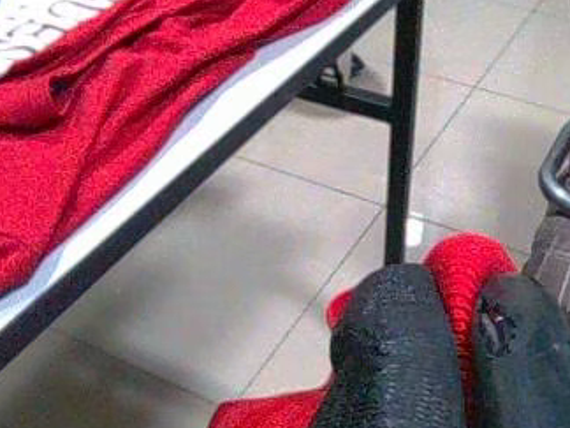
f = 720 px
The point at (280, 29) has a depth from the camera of 0.46 metres.
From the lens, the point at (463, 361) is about 0.07 metres away.
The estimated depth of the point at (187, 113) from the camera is 0.40 metres.
